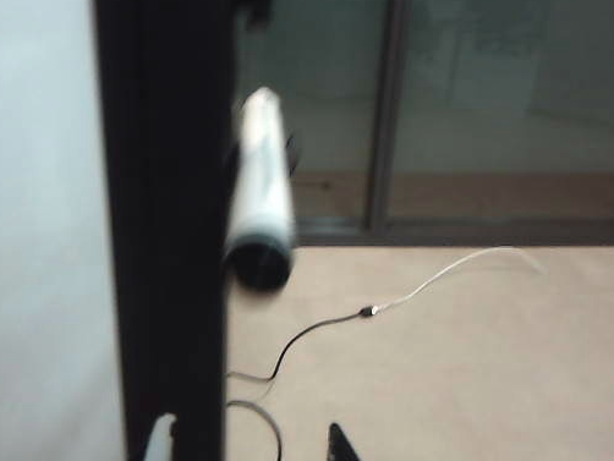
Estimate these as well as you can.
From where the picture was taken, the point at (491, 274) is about 171 cm away.
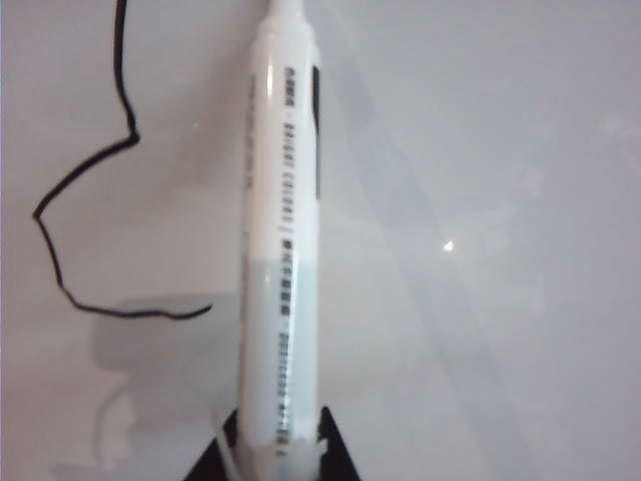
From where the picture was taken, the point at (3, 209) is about 17 cm away.
